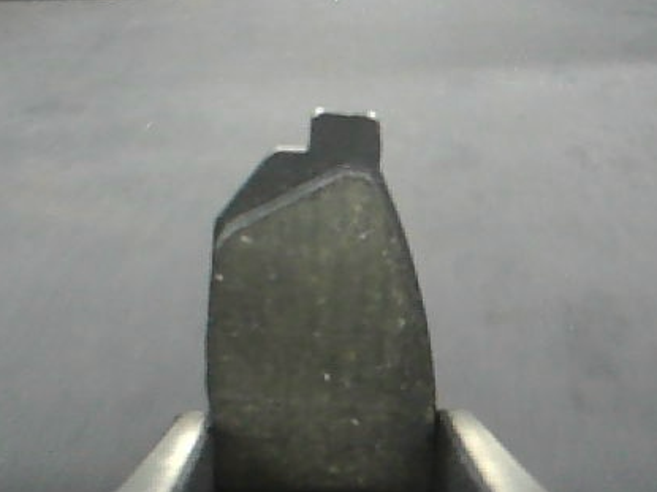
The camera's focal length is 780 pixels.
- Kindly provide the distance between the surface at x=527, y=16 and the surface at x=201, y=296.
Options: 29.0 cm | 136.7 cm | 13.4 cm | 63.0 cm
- 63.0 cm
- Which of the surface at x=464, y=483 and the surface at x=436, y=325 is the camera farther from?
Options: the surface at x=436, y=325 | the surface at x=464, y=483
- the surface at x=436, y=325
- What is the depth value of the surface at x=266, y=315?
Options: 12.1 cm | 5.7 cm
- 12.1 cm
